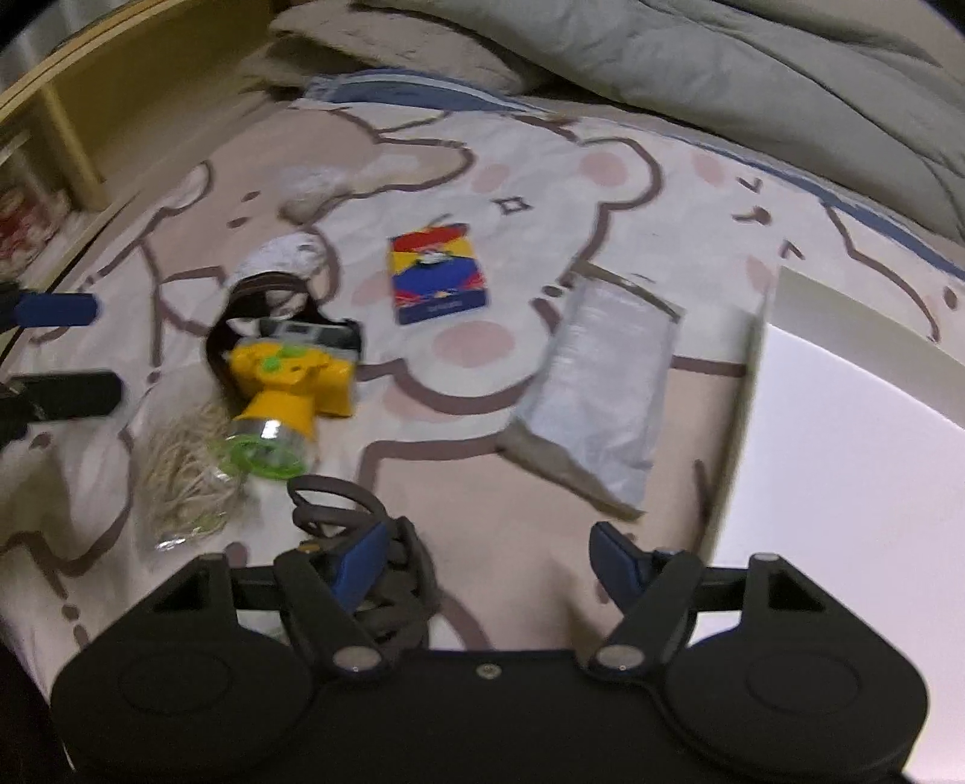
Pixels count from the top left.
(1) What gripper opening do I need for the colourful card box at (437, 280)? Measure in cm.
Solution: The span of the colourful card box at (437, 280) from edge to edge is 6.1 cm.
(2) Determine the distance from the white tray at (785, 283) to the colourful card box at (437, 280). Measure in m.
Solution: Between the white tray at (785, 283) and the colourful card box at (437, 280), the distance is 0.232 m.
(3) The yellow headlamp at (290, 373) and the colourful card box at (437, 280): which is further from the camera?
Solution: Of the pair the yellow headlamp at (290, 373) and the colourful card box at (437, 280), the one farther out is the colourful card box.
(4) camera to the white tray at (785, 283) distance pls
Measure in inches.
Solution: The distance between the lens and the white tray at (785, 283) is 9.3 in.
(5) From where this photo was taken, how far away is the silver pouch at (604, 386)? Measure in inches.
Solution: Measured from the camera, the silver pouch at (604, 386) is 9.0 in away.
